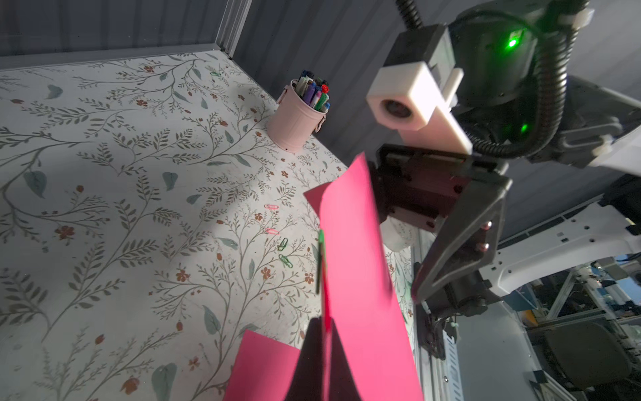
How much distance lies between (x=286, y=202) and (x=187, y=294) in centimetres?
21.8

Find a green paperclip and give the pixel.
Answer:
(320,260)

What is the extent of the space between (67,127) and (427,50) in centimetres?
40.2

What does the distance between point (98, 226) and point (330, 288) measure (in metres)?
0.28

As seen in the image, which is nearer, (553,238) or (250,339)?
(250,339)

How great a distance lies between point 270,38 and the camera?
0.61 meters

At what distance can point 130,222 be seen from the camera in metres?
0.26

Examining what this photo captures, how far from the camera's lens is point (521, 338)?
0.74m

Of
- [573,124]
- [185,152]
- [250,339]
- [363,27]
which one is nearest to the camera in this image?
[573,124]

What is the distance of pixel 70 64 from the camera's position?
1.057 ft

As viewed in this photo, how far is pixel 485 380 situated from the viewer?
1.647ft

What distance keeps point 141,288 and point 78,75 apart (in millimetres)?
310

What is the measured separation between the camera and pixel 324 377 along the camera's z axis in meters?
0.07

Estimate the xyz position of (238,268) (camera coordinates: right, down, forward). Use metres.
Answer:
(-0.113, 0.088, 0.310)

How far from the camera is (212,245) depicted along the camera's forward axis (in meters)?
0.31

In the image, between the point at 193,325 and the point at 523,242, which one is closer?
the point at 193,325

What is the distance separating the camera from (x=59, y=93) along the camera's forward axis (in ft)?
0.96

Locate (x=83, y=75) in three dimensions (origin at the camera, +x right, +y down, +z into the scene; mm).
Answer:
(-344, -170, 326)
